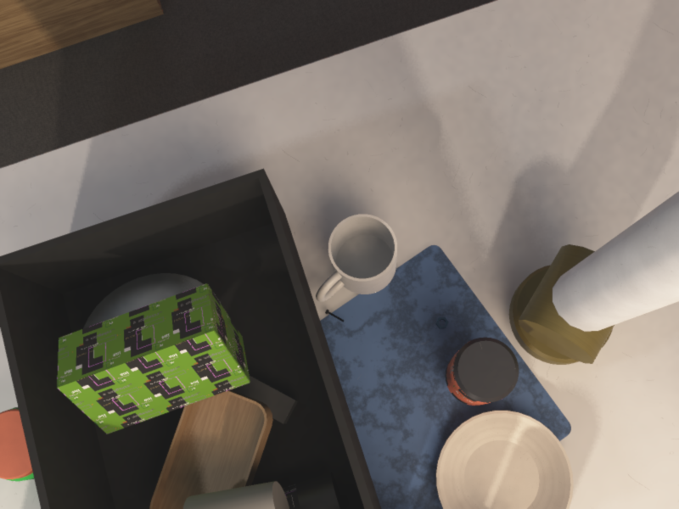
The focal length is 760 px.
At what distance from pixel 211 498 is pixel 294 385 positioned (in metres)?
0.188

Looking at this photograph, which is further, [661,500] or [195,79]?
[195,79]

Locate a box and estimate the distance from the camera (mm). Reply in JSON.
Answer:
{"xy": [152, 360], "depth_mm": 735}

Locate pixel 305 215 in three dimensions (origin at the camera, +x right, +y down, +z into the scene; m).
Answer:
(-0.042, -0.048, 0.949)

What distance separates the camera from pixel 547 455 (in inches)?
33.70

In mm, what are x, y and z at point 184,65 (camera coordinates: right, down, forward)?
(-386, -471, 1901)

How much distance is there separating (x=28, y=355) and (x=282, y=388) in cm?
28.2

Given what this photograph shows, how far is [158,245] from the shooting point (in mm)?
884

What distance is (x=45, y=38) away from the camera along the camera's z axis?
186.9 cm

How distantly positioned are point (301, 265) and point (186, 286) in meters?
0.140

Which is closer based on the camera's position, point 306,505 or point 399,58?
point 306,505

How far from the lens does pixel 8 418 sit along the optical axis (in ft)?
2.691

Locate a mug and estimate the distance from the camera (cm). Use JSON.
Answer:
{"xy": [360, 256], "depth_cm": 92.8}

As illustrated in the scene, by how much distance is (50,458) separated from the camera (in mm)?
759

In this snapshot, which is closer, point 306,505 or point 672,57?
point 306,505

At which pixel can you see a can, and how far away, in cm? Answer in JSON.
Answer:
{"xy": [482, 371], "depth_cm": 77.3}

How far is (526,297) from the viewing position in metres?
0.876

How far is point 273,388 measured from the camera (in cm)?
87.5

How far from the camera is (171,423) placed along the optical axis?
35.37 inches

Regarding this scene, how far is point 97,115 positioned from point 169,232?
1.153 m
